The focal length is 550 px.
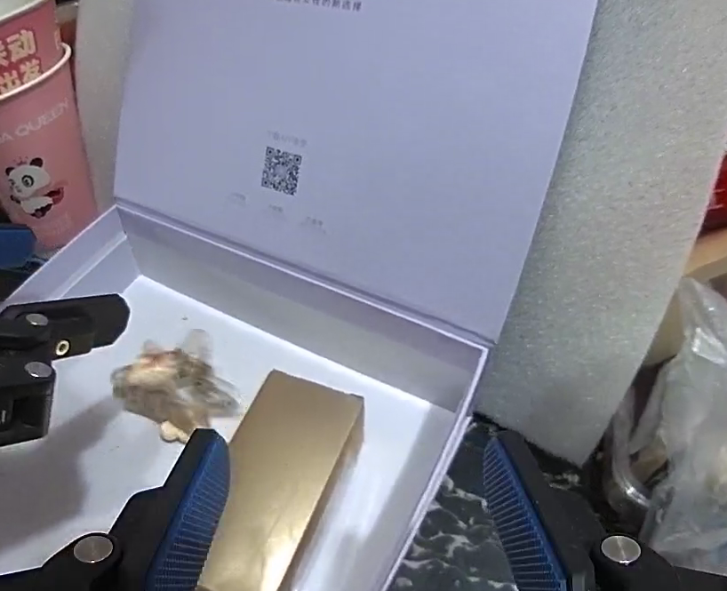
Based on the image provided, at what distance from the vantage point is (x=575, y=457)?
0.23 metres

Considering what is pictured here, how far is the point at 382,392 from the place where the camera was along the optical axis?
272 mm

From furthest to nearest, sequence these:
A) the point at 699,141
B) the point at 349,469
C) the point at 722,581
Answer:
the point at 349,469, the point at 699,141, the point at 722,581

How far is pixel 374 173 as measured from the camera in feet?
0.72

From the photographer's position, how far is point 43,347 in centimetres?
14.0

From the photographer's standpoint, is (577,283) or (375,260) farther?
(375,260)

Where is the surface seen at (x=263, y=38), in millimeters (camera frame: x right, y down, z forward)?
(-44, -114, 221)

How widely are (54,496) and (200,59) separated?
0.22m

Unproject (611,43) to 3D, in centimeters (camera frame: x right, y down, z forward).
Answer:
(8.8, -8.9, 16.4)

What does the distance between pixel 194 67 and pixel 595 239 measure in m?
0.20

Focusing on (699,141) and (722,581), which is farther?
(699,141)

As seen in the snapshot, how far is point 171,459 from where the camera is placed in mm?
243

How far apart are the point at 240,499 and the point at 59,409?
13.4 centimetres

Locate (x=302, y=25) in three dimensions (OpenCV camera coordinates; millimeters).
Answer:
(-26, -114, 211)

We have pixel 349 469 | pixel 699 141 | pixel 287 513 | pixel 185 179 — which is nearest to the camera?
pixel 699 141

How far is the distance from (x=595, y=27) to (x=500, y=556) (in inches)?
8.60

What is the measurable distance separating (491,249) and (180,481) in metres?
0.15

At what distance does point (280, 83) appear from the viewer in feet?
0.73

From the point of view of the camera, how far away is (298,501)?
19.3 centimetres

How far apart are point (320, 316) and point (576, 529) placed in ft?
0.63

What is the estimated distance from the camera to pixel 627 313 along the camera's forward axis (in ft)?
0.63

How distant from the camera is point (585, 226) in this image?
0.19 meters

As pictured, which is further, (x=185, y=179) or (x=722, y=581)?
(x=185, y=179)
